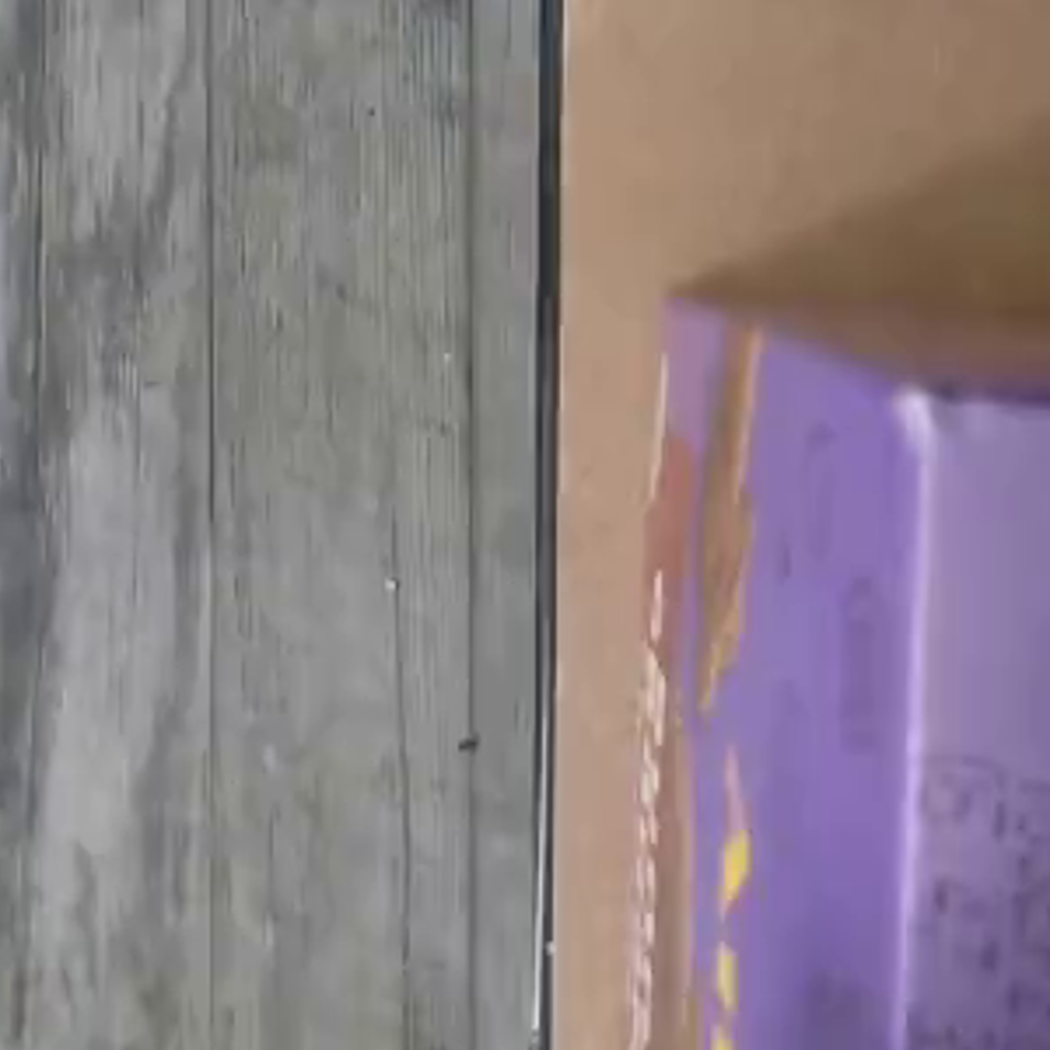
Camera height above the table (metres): 0.32
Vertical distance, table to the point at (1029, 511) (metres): 0.20
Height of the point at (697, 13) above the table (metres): 0.00
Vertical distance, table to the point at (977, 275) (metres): 0.00
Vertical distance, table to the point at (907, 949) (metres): 0.20
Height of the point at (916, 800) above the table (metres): 0.20
